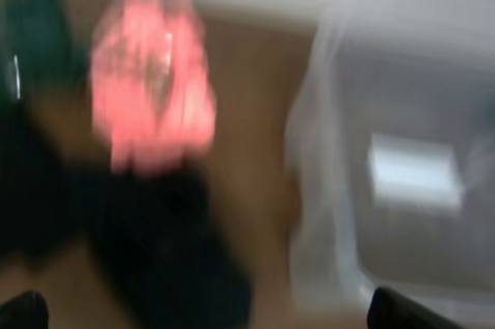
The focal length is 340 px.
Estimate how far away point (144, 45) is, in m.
0.379
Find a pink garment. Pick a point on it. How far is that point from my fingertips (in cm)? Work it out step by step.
Where the fingertips would meet: at (197, 306), depth ≈ 9.5 cm
Pink garment: at (153, 99), depth ≈ 35.6 cm
Forward = object depth - fingertip depth = 35.6 - 9.5 = 26.1 cm
Right of the fingertips ≈ -4.9 cm
Down from the fingertips ≈ -12.6 cm
Straight-line distance = √(forward² + right² + down²) = √(26.1² + (-4.9)² + (-12.6)²) = 29.4 cm
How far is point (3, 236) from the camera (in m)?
0.271
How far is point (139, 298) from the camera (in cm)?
29.8
